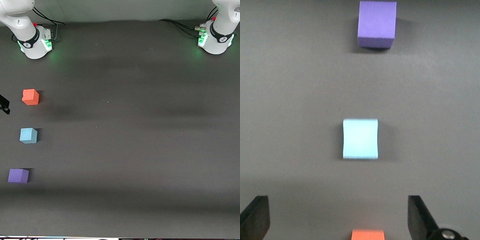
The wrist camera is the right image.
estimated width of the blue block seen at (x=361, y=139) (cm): 6.3
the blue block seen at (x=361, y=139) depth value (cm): 42.9
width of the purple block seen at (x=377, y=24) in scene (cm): 6.4
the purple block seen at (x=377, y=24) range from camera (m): 0.397
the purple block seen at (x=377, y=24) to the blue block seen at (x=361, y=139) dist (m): 0.199
